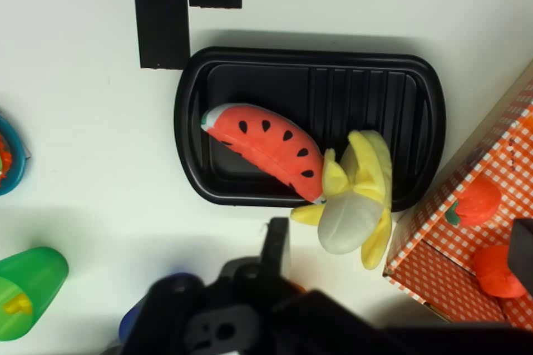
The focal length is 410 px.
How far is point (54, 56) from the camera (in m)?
0.401
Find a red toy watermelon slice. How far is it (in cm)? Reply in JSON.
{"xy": [258, 134], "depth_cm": 37.0}
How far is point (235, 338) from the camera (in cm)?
11.6
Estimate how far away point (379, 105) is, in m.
0.405
